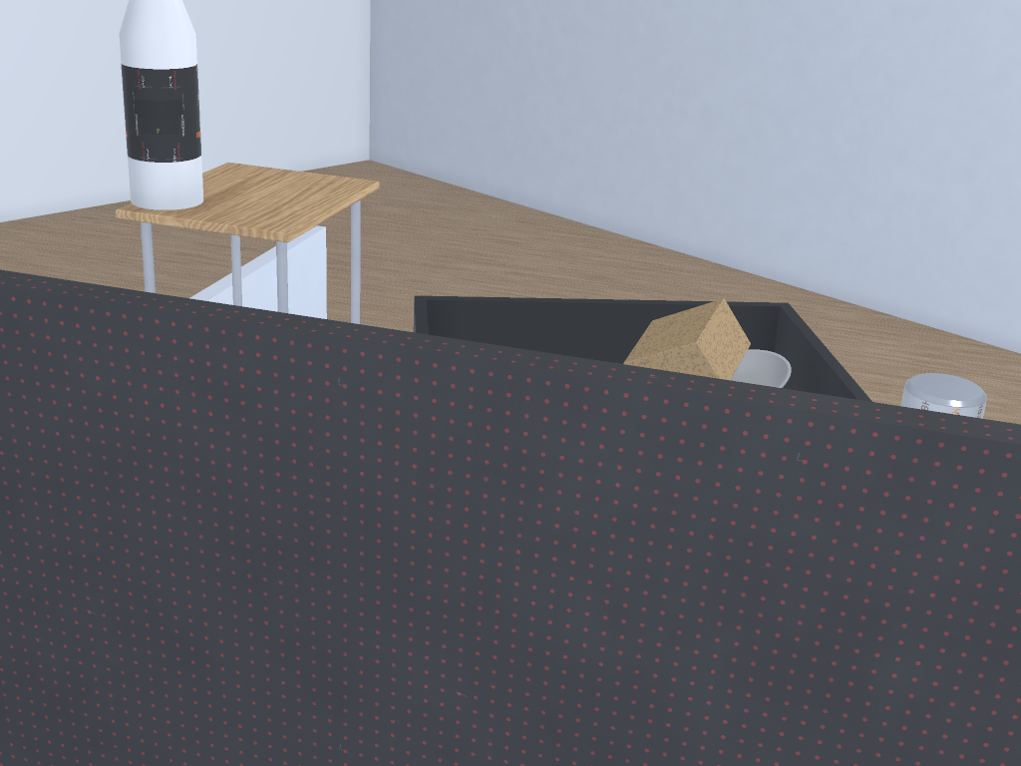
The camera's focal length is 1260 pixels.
larger camera distance the surface at (x=214, y=93) or the box near (x=693, y=342): the surface at (x=214, y=93)
the surface at (x=23, y=340) range from camera: 59 cm
depth at the surface at (x=779, y=311): 134 cm
depth of the surface at (x=526, y=473): 54 cm
farther object (the surface at (x=872, y=148) | the surface at (x=209, y=119)): the surface at (x=209, y=119)
the box near (x=693, y=342)–the surface at (x=214, y=93) distance: 390 cm
range to the surface at (x=404, y=86): 505 cm
